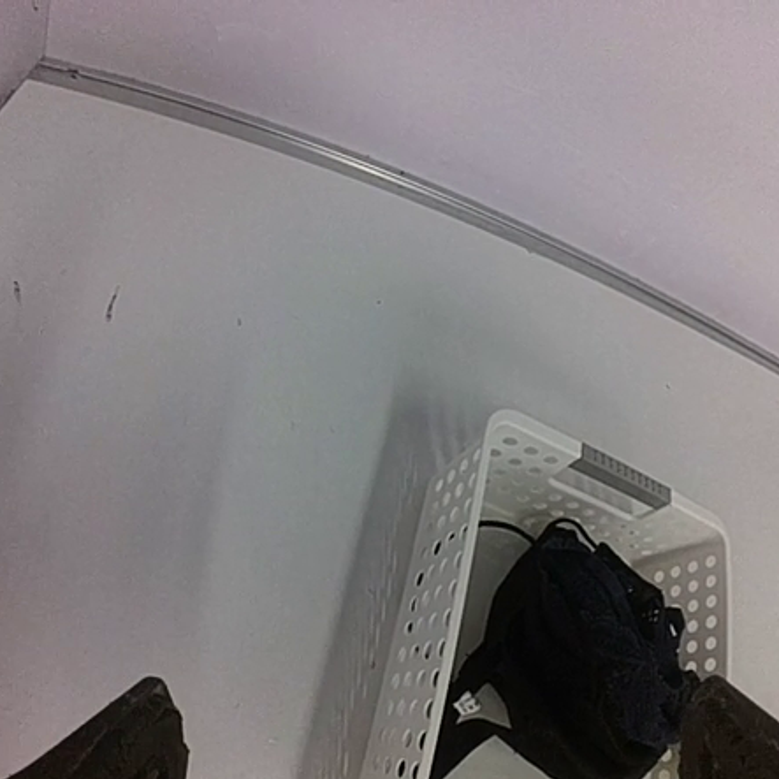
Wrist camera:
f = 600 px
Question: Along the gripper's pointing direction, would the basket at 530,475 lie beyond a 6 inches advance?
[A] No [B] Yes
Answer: B

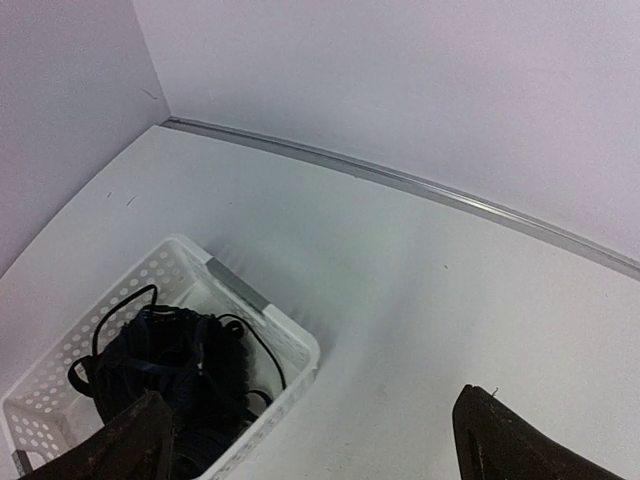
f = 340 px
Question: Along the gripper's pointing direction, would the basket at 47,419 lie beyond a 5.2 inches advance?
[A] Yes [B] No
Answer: B

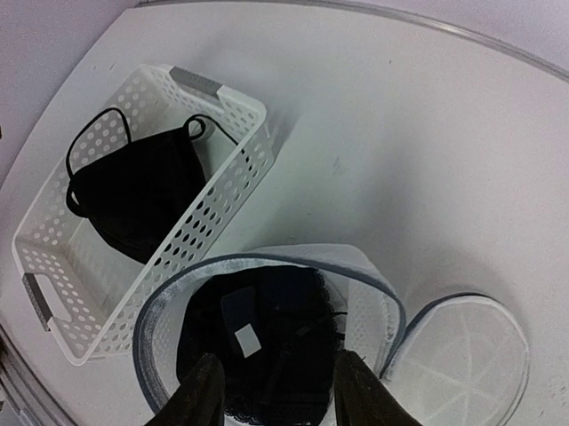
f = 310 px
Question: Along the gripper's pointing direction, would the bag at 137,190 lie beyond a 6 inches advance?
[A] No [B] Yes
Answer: B

